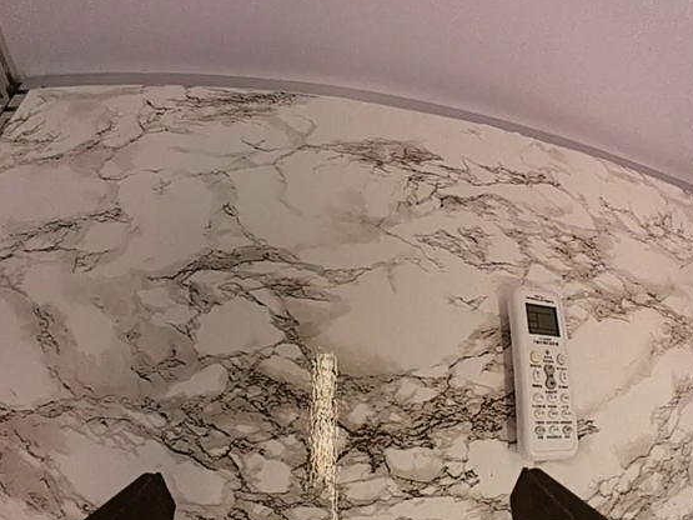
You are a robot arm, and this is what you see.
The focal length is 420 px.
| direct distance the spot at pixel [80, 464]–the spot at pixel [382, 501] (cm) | 19.0 |
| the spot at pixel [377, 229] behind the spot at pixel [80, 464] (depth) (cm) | 12.9 |
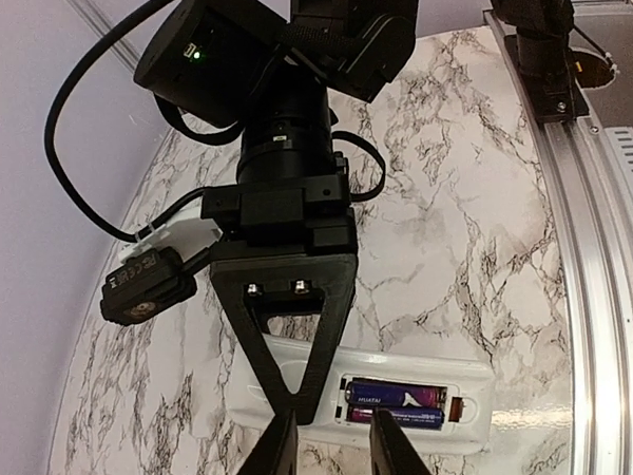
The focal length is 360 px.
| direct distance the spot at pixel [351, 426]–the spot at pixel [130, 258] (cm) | 14.2 |
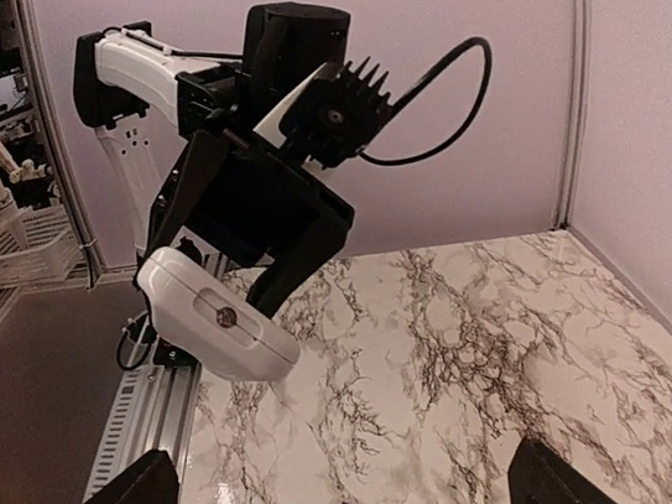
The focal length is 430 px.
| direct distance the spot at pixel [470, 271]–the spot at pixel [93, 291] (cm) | 72.7 |
